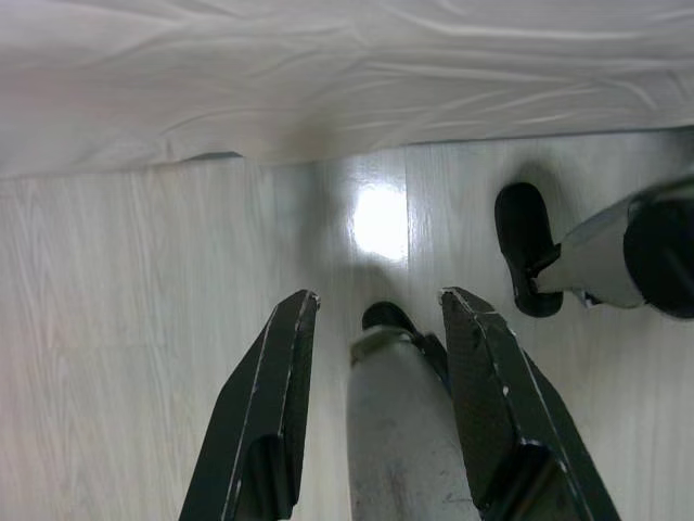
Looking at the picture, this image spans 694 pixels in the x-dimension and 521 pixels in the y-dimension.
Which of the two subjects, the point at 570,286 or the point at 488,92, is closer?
the point at 488,92

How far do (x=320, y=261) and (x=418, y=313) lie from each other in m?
0.171

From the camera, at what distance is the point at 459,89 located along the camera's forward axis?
1.130ft

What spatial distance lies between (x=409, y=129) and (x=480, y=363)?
0.385 meters

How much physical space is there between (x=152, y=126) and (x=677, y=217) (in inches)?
16.54

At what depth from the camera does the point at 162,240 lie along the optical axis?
69.8 cm

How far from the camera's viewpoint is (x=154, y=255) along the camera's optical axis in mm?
702

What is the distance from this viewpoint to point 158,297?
0.710m

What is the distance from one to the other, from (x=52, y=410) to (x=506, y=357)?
887 mm

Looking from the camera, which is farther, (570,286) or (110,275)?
(110,275)

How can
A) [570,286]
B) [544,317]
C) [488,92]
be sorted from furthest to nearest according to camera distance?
[544,317] > [570,286] > [488,92]

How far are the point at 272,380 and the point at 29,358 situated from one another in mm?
859

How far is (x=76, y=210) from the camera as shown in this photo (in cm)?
69.9

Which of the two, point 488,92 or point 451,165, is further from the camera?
point 451,165

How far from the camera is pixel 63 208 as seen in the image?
2.308 feet

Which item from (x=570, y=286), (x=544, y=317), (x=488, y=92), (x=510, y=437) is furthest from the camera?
(x=544, y=317)

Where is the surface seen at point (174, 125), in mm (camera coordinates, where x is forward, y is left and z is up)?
(394, 158, 120)

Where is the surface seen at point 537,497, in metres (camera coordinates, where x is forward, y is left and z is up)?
(0.070, -0.030, -0.038)

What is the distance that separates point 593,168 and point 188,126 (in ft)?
1.848

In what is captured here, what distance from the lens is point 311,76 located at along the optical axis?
30.8 centimetres

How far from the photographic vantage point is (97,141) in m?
0.431

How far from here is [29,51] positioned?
0.857 feet

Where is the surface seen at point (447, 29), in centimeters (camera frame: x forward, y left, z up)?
(26.3, -5.8, 13.7)
